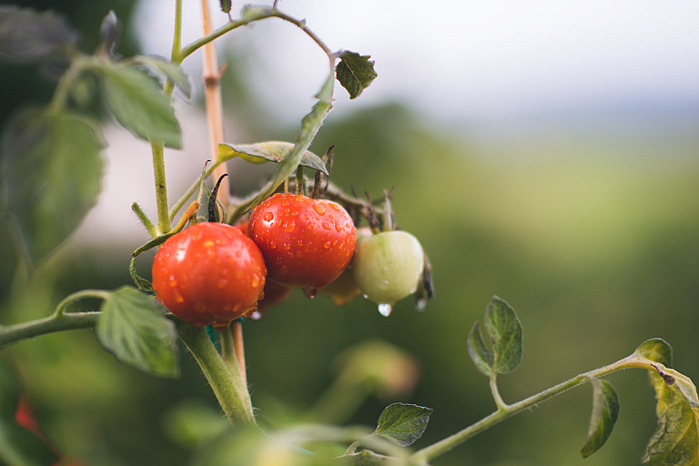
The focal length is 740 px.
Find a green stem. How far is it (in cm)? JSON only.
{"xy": [251, 19], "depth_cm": 27.5}
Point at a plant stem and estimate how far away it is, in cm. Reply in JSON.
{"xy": [521, 408], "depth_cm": 27.3}
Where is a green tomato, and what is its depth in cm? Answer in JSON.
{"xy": [388, 267], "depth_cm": 34.3}
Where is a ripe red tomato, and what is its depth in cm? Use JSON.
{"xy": [209, 274], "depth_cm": 28.3}
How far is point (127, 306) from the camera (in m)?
0.250
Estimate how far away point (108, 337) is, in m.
0.242
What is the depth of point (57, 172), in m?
0.235
